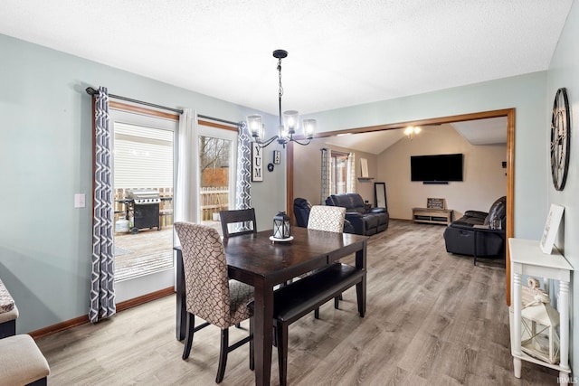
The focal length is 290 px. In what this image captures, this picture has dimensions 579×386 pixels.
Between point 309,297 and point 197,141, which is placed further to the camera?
point 197,141

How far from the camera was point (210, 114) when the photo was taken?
380 centimetres

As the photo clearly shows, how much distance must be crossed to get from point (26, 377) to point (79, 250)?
1.77 meters

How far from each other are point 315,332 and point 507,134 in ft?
9.88

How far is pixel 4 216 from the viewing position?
227cm

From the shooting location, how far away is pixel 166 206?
3.40 metres

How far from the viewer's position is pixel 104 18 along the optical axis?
6.74 ft

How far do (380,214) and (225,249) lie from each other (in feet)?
19.1

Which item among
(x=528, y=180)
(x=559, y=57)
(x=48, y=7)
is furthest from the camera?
(x=528, y=180)

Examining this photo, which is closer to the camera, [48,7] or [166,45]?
[48,7]

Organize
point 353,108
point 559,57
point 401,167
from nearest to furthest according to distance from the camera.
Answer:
1. point 559,57
2. point 353,108
3. point 401,167

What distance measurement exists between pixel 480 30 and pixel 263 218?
3.49 metres

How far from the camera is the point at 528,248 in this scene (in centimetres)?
228

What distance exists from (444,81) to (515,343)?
8.90 ft

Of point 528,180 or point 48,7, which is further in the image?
point 528,180

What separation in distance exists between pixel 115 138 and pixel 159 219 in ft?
3.26

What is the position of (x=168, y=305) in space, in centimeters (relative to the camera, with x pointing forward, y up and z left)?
(309, -123, 131)

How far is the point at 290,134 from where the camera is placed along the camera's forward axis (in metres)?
2.53

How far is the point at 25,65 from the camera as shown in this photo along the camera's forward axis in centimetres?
237

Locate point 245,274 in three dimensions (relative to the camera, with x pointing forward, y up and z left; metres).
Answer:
(1.84, -0.52, 0.28)

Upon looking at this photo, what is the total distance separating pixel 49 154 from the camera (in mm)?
2488

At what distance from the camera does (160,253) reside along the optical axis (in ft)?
11.0

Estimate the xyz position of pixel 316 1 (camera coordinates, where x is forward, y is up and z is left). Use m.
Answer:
(1.84, 1.23, -0.17)
